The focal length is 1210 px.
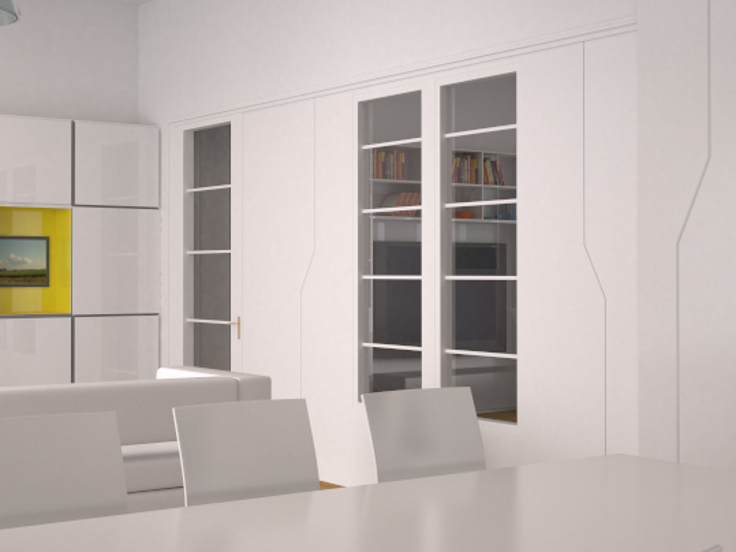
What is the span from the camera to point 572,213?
19.8 feet

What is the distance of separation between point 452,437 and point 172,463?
5.19 ft

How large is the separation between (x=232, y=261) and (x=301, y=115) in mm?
1271

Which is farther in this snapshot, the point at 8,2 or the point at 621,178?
the point at 621,178

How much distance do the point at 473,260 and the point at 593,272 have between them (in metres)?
0.90

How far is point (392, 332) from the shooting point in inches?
285

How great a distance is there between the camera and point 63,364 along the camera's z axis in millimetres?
8941

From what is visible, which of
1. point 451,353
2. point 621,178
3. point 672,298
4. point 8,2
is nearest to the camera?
point 8,2

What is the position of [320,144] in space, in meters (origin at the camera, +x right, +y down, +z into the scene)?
(-0.31, -0.84, 7.74)

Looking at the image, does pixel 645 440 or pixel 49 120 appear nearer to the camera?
pixel 645 440

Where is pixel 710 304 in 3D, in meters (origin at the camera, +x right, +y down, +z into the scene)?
(1.44, 0.12, 5.22)

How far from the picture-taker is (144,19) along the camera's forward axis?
967cm

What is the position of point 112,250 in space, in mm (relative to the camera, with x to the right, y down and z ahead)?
(-1960, -194, 9182)

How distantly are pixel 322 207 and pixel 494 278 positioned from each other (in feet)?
5.22

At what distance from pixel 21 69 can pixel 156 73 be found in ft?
3.45

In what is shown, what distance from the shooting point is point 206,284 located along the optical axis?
31.2 ft

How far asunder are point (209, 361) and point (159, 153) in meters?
1.69

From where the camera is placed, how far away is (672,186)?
537cm

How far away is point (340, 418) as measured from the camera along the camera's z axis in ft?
24.8

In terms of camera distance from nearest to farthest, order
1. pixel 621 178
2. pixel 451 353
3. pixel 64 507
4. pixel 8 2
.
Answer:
pixel 64 507
pixel 8 2
pixel 621 178
pixel 451 353

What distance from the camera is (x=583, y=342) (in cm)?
599

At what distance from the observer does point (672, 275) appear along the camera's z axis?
17.6ft
